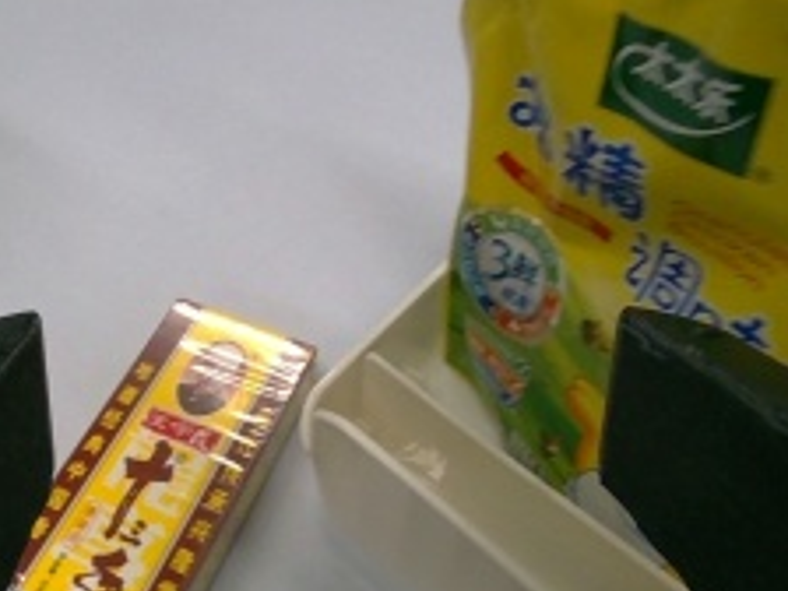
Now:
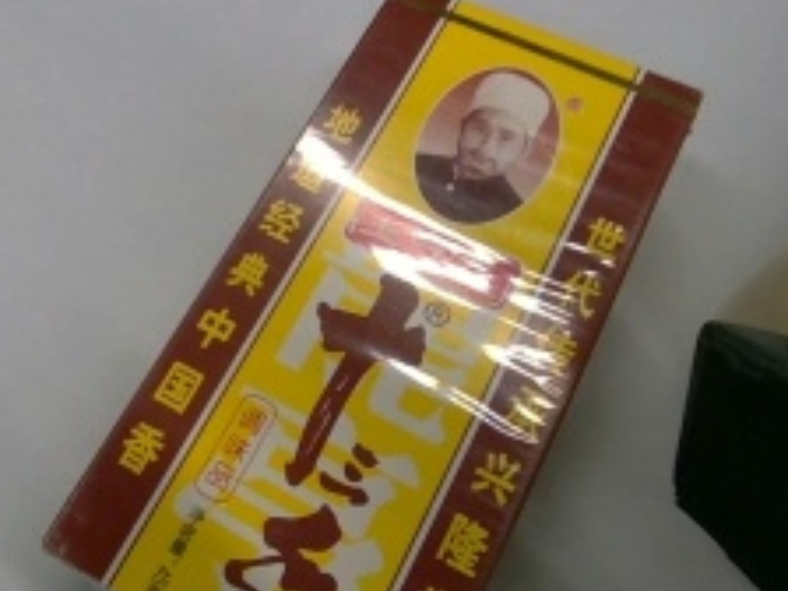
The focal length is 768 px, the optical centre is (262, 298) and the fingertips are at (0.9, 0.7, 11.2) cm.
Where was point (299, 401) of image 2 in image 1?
[112, 502]
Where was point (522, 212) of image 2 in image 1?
[227, 407]
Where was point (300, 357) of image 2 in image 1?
[114, 481]
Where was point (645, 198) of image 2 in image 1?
[286, 396]
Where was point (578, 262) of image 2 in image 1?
[251, 427]
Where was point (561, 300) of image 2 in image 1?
[241, 446]
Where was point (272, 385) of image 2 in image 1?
[101, 495]
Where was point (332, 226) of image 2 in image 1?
[135, 420]
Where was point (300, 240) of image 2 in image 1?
[119, 428]
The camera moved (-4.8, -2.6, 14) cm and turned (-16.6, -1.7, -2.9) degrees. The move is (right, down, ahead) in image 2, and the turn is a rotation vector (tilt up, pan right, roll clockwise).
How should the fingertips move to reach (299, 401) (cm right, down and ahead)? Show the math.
In image 1: (112, 502)
Lens distortion: small
With the camera's turn undone = (112, 502) rotated by (16.6, 1.7, 2.9) degrees = (136, 268)
Shift in x = 136 - 299 = -163 px
Pixels from centre = 136 - 262 = -126 px
Depth = (focal length · move right - pixels from centre · move ahead) / shift = (768 · (-4.8) - (-126) · 14) / (-163) = (-3686.4 - (-1764)) / (-163) = -1922.4 / (-163) = 11.8 cm
Right of the camera = (x - centre x) · depth / focal length = (299 - 262) · 11.8 / 768 = 0.6 cm
Down from the camera = (y - centre y) · depth / focal length = (401 - 298) · 11.8 / 768 = 1.6 cm
Offset = (right, down, depth) - fingertips = (0.6, 1.6, 11.8) - (0.9, 0.7, 11.2) = (-0.3, 0.9, 0.6) cm
Is that point where the fingertips would close? maybe
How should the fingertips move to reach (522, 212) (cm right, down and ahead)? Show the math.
In image 1: (227, 407)
Lens distortion: small
With the camera's turn undone = (227, 407) rotated by (16.6, 1.7, 2.9) degrees = (250, 182)
Shift in x = 250 - 522 = -272 px
Pixels from centre = 250 - 262 = -12 px
Depth = (focal length · move right - pixels from centre · move ahead) / shift = (768 · (-4.8) - (-12) · 14) / (-272) = (-3686.4 - (-168)) / (-272) = -3518.4 / (-272) = 12.9 cm
Right of the camera = (x - centre x) · depth / focal length = (522 - 262) · 12.9 / 768 = 4.4 cm
Down from the camera = (y - centre y) · depth / focal length = (212 - 298) · 12.9 / 768 = -1.4 cm
Offset = (right, down, depth) - fingertips = (4.4, -1.4, 12.9) - (0.9, 0.7, 11.2) = (3.5, -2.1, 1.7) cm
Is that point where the fingertips would close? no
